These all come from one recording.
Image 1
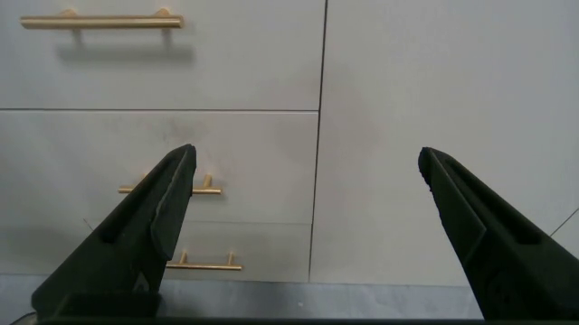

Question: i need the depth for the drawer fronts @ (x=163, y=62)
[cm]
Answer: The distance between the lens and the drawer fronts @ (x=163, y=62) is 30.6cm.

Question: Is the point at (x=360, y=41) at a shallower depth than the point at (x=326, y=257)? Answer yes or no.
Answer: Yes.

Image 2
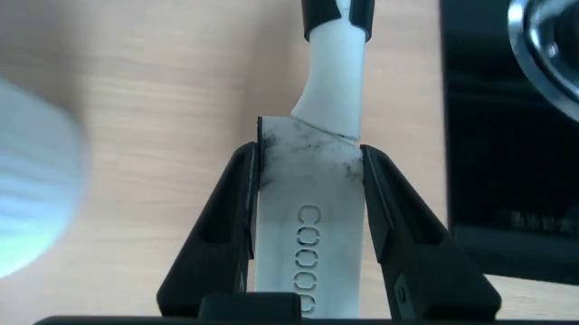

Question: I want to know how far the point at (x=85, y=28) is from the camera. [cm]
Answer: Measured from the camera, the point at (x=85, y=28) is 34.1cm away.

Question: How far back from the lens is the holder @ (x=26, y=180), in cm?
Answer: Measured from the camera, the holder @ (x=26, y=180) is 22.1cm away.

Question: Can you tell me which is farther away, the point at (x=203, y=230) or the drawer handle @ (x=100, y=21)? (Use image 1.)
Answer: Between the point at (x=203, y=230) and the drawer handle @ (x=100, y=21), the object deeper in the scene is the point at (x=203, y=230).

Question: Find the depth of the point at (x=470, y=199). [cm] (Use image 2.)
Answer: The point at (x=470, y=199) sits 27.8cm from the camera.

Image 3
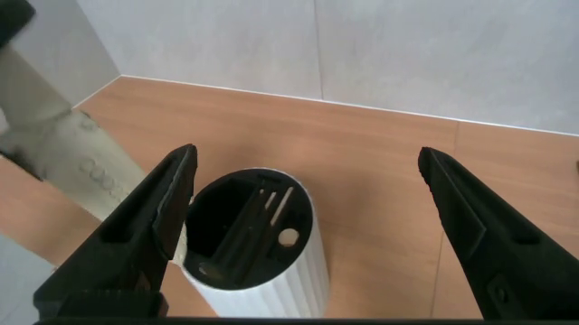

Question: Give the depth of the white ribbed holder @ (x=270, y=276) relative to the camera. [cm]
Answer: The z-distance from the camera to the white ribbed holder @ (x=270, y=276) is 26.8cm.

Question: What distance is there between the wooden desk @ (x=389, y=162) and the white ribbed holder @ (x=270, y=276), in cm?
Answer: The vector from the wooden desk @ (x=389, y=162) to the white ribbed holder @ (x=270, y=276) has a length of 42.3cm.

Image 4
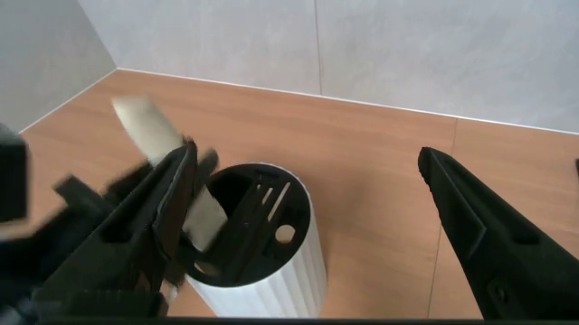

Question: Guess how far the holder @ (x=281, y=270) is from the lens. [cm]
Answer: From the viewpoint of this photo, the holder @ (x=281, y=270) is 26.8cm away.

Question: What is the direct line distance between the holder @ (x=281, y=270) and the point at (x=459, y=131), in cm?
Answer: Measured point to point, the holder @ (x=281, y=270) and the point at (x=459, y=131) are 52.9cm apart.

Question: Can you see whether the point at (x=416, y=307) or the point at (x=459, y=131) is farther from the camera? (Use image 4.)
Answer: Between the point at (x=416, y=307) and the point at (x=459, y=131), the one lying at greater depth is the point at (x=459, y=131).

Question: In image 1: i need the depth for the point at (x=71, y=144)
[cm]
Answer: The estimated depth of the point at (x=71, y=144) from the camera is 39.0cm.

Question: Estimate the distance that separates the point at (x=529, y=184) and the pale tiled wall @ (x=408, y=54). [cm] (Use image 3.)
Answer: Straight-line distance, the point at (x=529, y=184) to the pale tiled wall @ (x=408, y=54): 32.4cm.

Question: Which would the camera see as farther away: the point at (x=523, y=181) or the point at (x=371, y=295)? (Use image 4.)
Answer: Comparing the point at (x=371, y=295) and the point at (x=523, y=181), the more distant object is the point at (x=523, y=181).

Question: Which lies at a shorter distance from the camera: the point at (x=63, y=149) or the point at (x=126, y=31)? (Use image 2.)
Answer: Of the two, the point at (x=63, y=149) and the point at (x=126, y=31), the one nearest the camera is the point at (x=63, y=149).

